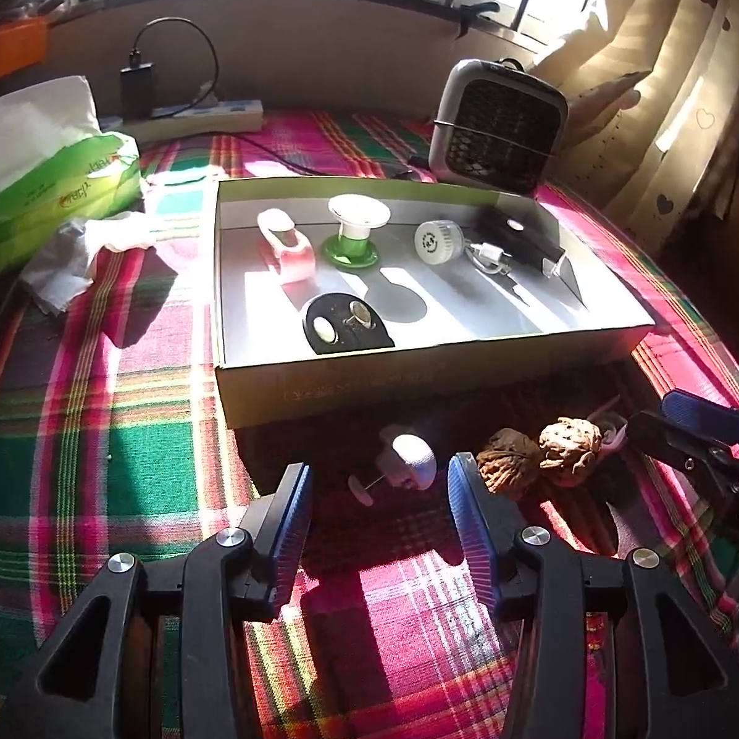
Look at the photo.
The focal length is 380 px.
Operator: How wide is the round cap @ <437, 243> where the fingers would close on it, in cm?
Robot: roughly 3.1 centimetres
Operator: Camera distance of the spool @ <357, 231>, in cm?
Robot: roughly 19.8 centimetres
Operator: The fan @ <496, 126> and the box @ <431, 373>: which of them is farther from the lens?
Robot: the fan
